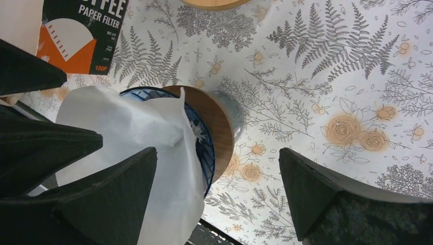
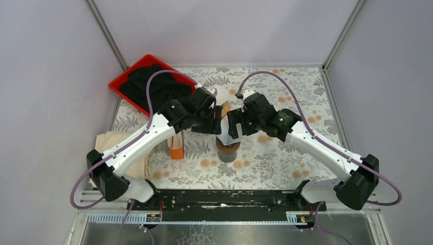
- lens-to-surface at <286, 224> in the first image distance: 33.7 centimetres
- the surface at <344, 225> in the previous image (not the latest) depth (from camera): 7.1 centimetres
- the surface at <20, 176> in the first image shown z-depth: 10.7 centimetres
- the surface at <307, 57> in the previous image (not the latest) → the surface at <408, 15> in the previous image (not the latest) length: 12.1 centimetres
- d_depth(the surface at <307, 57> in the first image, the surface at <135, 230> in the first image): 18.4 centimetres
